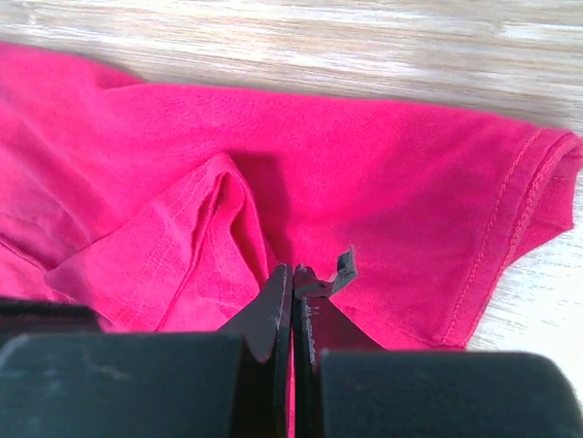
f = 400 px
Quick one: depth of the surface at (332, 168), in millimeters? Around 157 mm.
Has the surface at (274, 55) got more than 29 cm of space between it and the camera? No.
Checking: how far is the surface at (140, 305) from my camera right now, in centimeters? Around 21.7 cm.
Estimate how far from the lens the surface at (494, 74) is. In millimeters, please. Looks like 139 mm.
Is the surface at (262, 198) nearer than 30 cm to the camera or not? Yes.
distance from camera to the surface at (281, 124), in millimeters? Around 163 mm.
